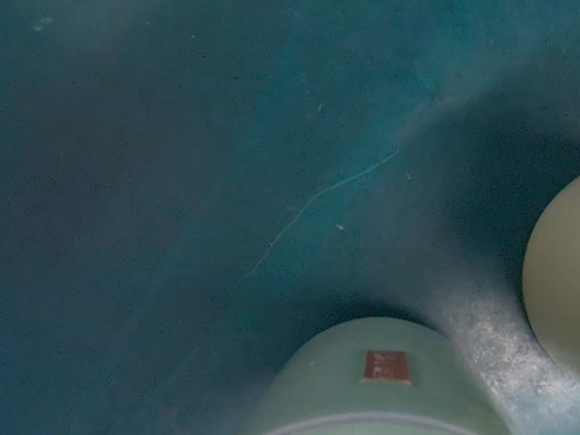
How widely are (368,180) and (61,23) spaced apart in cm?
11.4

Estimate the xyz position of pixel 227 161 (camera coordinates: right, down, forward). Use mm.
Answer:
(-19, -17, 165)

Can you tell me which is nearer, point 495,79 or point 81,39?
point 495,79

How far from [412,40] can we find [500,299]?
8.9cm

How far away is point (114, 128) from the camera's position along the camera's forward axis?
17.4 centimetres

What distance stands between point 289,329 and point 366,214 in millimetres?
48

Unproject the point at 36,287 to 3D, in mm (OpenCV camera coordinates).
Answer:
(-89, 25, 181)

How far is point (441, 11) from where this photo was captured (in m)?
0.15

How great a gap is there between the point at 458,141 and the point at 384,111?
0.090 feet

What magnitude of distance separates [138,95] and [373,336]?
4.40 inches

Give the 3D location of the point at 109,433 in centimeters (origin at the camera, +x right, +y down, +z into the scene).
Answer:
(-6.6, 7.7, 17.6)

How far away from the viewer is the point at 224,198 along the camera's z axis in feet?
0.54

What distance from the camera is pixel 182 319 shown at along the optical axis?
6.68 inches

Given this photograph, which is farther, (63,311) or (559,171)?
(63,311)

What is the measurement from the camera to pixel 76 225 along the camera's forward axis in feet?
0.58

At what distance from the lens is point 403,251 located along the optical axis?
0.497ft

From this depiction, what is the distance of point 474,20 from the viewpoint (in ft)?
0.48

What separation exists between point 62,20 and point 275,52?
72 millimetres

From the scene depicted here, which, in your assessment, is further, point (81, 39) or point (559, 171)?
point (81, 39)

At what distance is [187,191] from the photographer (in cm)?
16.9

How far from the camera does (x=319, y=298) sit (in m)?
0.16
